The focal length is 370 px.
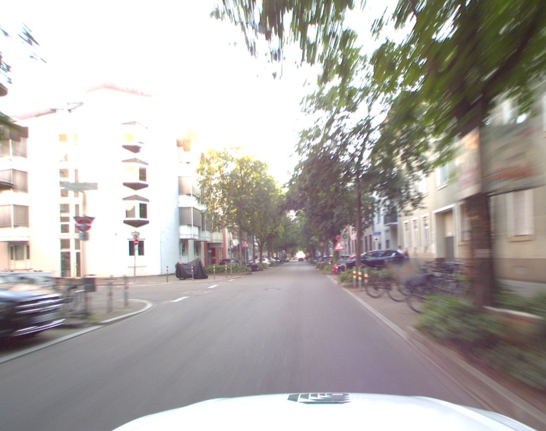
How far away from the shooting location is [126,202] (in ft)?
98.3

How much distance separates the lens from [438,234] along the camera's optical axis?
22.7m

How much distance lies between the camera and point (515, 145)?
4.61m

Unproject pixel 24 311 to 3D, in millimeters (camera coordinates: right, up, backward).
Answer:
(-4342, -1701, -6997)

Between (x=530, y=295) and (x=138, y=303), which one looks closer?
(x=530, y=295)

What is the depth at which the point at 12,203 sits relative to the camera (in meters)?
32.8

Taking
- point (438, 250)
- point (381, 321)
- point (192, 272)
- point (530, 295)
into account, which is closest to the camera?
point (530, 295)

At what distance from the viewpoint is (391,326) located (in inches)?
287

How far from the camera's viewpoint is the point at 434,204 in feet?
74.6

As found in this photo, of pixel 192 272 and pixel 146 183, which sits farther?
pixel 146 183

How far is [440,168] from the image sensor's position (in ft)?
22.6

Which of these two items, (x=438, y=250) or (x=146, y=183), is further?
(x=146, y=183)

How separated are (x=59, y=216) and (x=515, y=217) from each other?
32.6 m

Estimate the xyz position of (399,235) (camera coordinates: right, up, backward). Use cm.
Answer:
(1106, -177, -3139)

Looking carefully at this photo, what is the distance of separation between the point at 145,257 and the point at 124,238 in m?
2.10

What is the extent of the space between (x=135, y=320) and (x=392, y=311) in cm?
649

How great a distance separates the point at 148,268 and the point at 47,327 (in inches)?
916

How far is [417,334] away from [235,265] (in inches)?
1165

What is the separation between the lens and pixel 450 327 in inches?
196

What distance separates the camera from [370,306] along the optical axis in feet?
33.5

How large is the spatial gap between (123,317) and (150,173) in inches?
890

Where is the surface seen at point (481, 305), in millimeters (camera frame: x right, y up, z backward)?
(2805, -1194, -4653)

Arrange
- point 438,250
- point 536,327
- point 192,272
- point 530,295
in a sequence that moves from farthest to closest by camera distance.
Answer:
point 192,272, point 438,250, point 530,295, point 536,327
